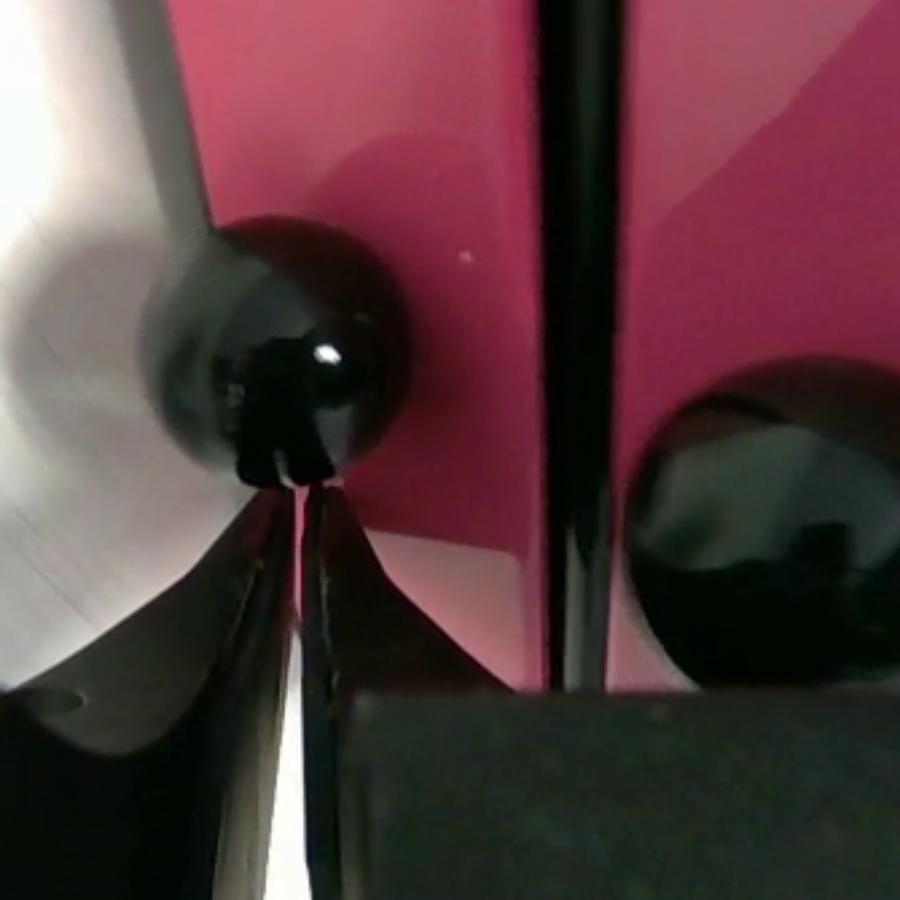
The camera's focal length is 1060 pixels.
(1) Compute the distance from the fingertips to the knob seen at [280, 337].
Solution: roughly 1.9 in
